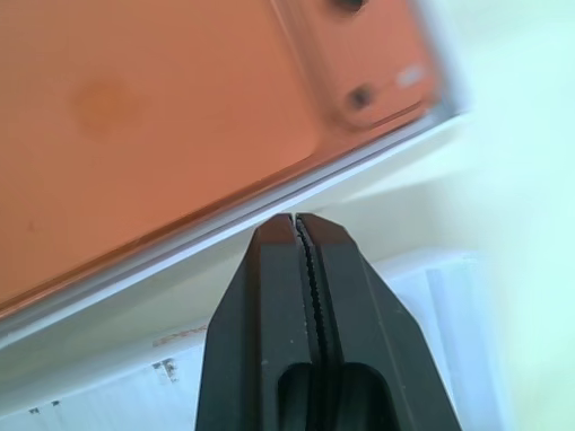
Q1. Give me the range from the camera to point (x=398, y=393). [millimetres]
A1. About 58 mm.

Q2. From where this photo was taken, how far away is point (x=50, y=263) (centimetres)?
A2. Looks like 10.2 cm.

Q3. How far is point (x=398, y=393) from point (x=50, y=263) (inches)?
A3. Straight line: 3.3 in.

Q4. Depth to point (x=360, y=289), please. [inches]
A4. I'd estimate 2.8 in.

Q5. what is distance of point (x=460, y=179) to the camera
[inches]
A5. 6.6 in or so.

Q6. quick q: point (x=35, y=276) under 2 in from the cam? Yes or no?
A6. no

